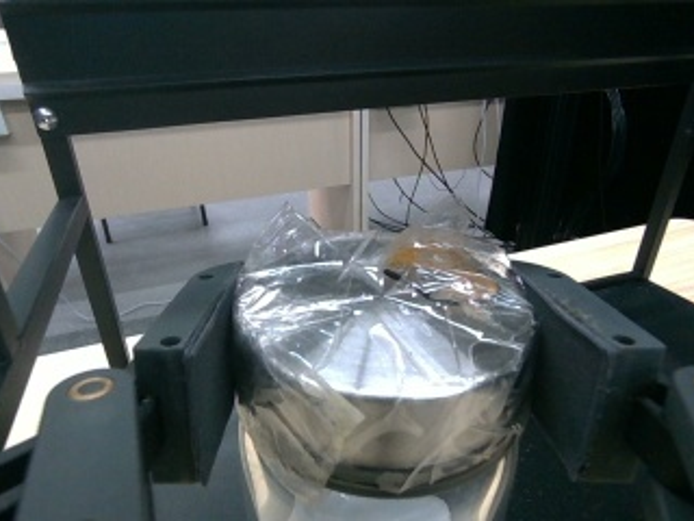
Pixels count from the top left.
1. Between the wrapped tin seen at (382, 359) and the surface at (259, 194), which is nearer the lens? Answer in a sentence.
I'd say the wrapped tin seen at (382, 359).
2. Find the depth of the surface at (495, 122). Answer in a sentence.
The camera is 167.8 centimeters from the surface at (495, 122).
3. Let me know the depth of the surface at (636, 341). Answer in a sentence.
It's about 6.7 centimeters away.
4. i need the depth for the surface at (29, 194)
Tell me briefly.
Looks like 127.8 centimeters.
